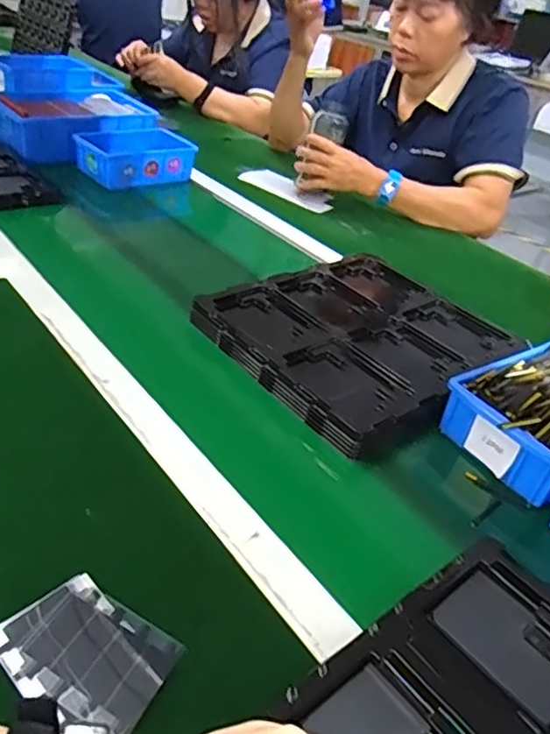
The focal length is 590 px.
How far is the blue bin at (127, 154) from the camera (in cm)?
110.9
